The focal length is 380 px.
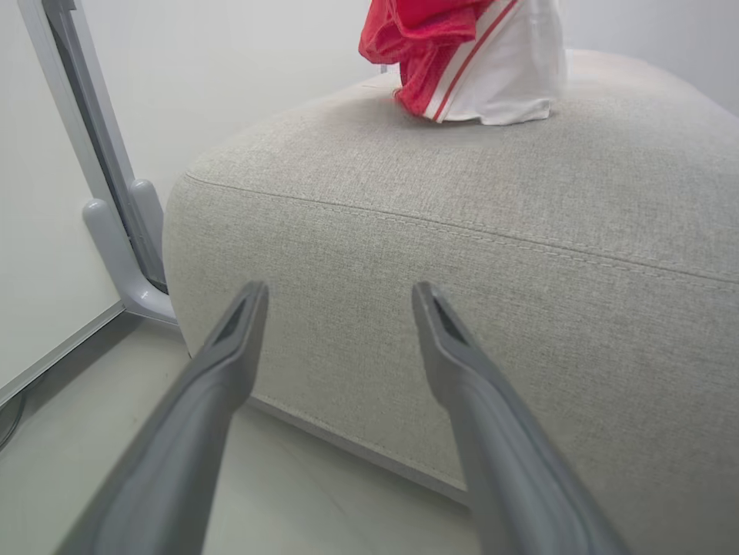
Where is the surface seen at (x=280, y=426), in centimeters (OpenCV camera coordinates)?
(-11.5, 19.3, 48.3)

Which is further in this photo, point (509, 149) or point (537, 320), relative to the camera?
point (509, 149)

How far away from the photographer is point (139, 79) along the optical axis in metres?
0.509

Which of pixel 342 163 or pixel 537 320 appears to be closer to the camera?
pixel 537 320

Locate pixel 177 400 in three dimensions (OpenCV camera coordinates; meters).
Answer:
(-0.035, 0.023, 0.067)

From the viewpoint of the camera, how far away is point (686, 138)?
0.901 feet

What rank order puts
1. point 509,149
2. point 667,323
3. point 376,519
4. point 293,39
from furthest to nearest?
1. point 293,39
2. point 376,519
3. point 509,149
4. point 667,323

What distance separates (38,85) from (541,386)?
0.589 m

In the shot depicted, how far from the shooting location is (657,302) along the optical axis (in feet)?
0.635

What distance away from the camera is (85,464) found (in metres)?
0.437

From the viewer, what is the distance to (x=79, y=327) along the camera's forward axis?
512 mm

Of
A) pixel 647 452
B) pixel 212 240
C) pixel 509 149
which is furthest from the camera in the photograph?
pixel 212 240

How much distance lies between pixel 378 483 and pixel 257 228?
324 mm

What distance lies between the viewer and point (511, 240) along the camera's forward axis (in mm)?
218

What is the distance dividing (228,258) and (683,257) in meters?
0.293

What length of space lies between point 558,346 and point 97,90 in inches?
23.57

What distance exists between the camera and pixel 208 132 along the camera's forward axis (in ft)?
2.150

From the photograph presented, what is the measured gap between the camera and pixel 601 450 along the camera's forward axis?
0.229 meters

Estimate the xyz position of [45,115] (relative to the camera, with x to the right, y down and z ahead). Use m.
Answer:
(-0.387, -0.193, 0.409)

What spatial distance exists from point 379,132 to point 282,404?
0.269 meters

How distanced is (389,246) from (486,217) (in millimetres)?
61

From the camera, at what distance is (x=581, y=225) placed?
213 millimetres
